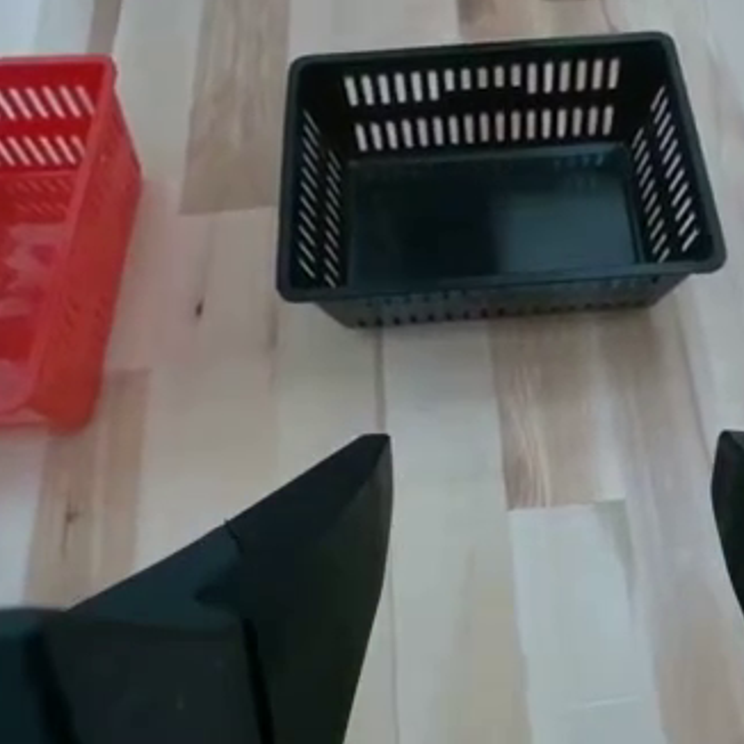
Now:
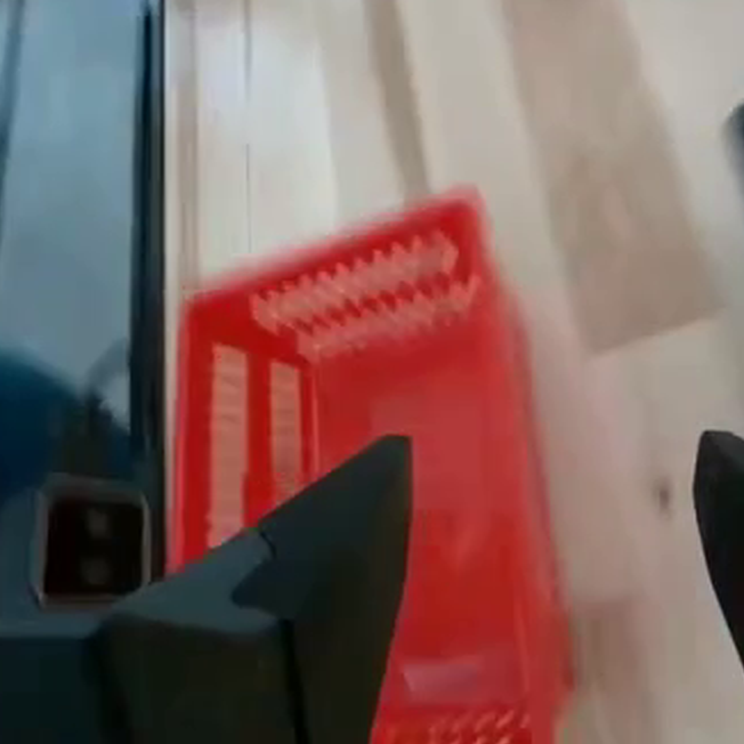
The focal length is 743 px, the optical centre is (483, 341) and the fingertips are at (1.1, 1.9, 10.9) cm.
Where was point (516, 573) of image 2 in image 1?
[45, 329]
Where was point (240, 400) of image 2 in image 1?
out of view
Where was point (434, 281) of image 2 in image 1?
[73, 124]
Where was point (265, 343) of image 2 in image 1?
out of view
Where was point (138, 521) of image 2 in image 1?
out of view
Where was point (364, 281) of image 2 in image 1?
[13, 106]
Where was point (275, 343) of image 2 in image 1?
out of view
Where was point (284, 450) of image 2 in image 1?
out of view
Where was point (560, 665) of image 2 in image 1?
[84, 404]
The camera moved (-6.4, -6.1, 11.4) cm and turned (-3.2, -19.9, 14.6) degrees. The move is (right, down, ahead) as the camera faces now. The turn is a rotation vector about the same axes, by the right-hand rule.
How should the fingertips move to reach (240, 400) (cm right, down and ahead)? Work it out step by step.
Same point in image 1: out of view, so can't triangulate
Depth ≈ 26.1 cm
Right of the camera = (x - centre x) × depth / focal length = (240 - 483) × 26.1 / 743 = -8.5 cm
Down from the camera = (y - centre y) × depth / focal length = (400 - 341) × 26.1 / 743 = 2.1 cm
Offset = (right, down, depth) - fingertips = (-8.5, 2.1, 26.1) - (1.1, 1.9, 10.9) = (-9.6, 0.2, 15.2) cm
Between the fingers? no
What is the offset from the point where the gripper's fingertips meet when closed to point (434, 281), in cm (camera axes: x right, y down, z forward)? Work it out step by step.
Same point in image 1: (73, 124)
Lens distortion: small
With the camera's turn undone = (73, 124) rotated by (3.2, 19.9, -14.6) degrees = (320, 177)
Disparity in x = 320 - 434 = -114 px
Pixels from centre = 320 - 483 = -163 px
Depth = (focal length × move right - pixels from centre × move ahead) / disparity = (743 × (-6.4) - (-163) × 11.4) / (-114) = (-4755.2 - (-1858.2)) / (-114) = -2897 / (-114) = 25.4 cm
Right of the camera = (x - centre x) × depth / focal length = (434 - 483) × 25.4 / 743 = -1.7 cm
Down from the camera = (y - centre y) × depth / focal length = (281 - 341) × 25.4 / 743 = -2.1 cm
Offset = (right, down, depth) - fingertips = (-1.7, -2.1, 25.4) - (1.1, 1.9, 10.9) = (-2.8, -4.0, 14.5) cm
Between the fingers? no
